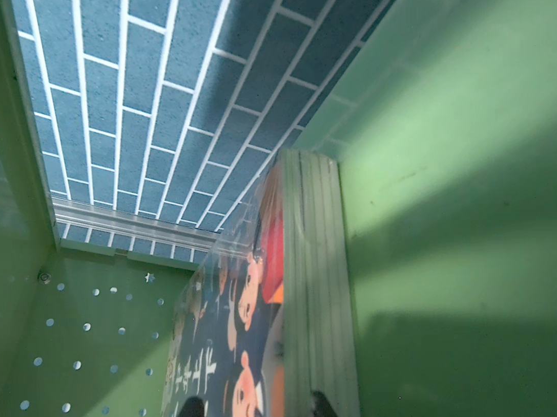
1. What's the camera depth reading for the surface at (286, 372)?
4.0 inches
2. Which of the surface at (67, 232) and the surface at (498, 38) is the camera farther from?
the surface at (67, 232)
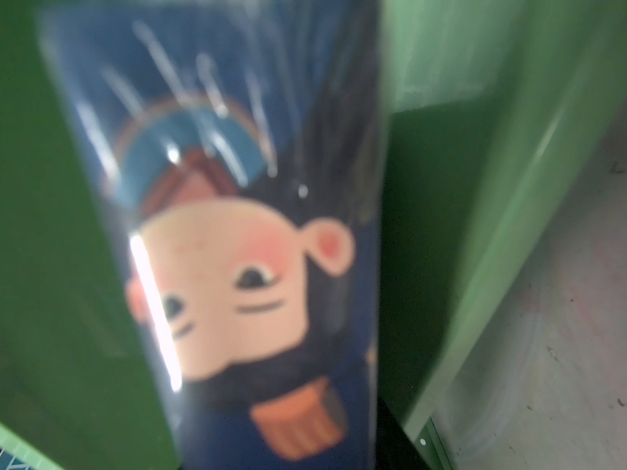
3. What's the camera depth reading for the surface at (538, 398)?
7.5 inches
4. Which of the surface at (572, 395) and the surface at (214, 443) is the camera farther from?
the surface at (572, 395)
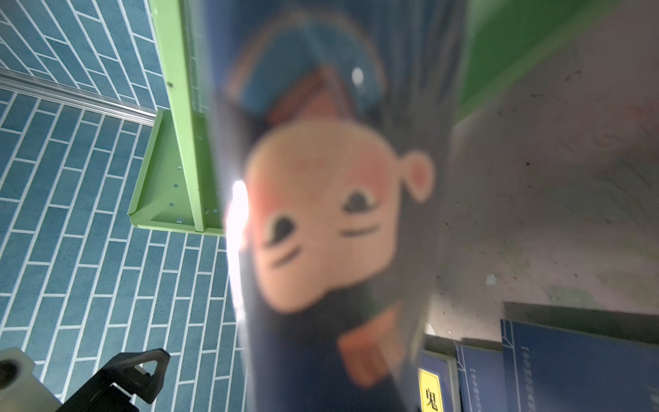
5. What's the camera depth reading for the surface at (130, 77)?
22.0 inches
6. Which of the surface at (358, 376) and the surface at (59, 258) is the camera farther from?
the surface at (59, 258)
